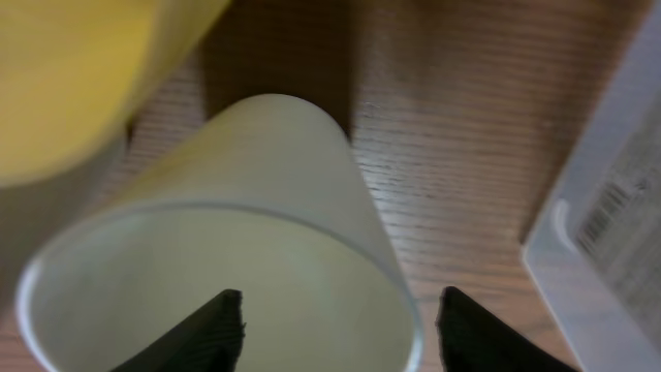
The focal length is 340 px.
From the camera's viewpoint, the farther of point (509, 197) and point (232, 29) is point (509, 197).
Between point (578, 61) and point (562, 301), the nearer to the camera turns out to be point (578, 61).
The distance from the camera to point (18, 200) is 14.5 cm.
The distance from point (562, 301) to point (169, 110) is 22.0 cm.
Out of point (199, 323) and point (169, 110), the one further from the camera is point (169, 110).
